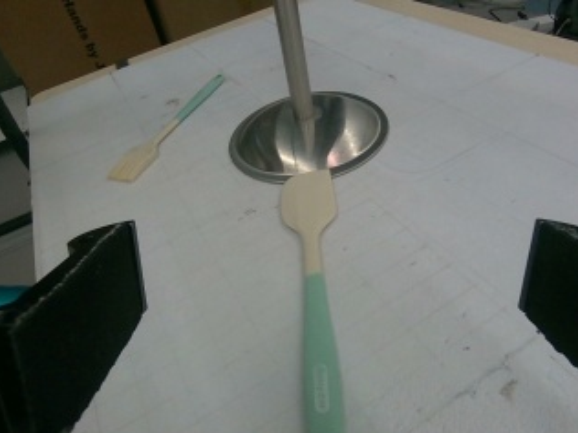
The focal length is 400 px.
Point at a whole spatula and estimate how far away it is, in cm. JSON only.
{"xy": [310, 209], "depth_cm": 29.0}
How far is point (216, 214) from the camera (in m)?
0.309
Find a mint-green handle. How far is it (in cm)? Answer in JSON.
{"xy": [324, 413], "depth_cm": 18.3}
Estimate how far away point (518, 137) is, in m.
0.308
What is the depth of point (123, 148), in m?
0.411
